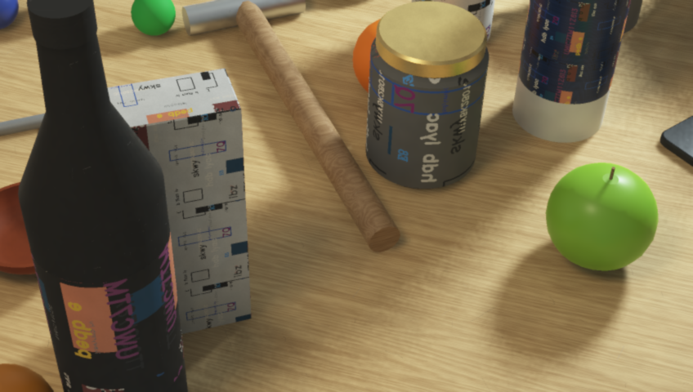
> Depth reading at the bottle near (97, 221)? Tell me briefly.
Roughly 569 mm.
> What's the distance from my viewpoint to the ball near (153, 15)? Tell me briefly.
Estimated at 993 mm.
> Taking depth into account, what's the distance between the spot at pixel (404, 172) and the hammer near (300, 105)? Tell me briefly.
approx 111 mm
> Depth estimate for the hammer near (300, 105), please. Answer in a sentence.
It's roughly 913 mm from the lens.
> From where this photo was taken, how far away is the jar near (426, 94)? Tell me briefly.
Looks like 808 mm.
> Please report the distance between the lens and the spot at pixel (532, 364). Tell me briefly.
About 753 mm from the camera.
> How far is the jar near (426, 94) located from the spot at pixel (452, 127)? Tell me briefly.
Just about 40 mm.
> Looking at this photo, what's the depth of the spot at pixel (583, 138)? Tell me briefly.
Close to 927 mm.
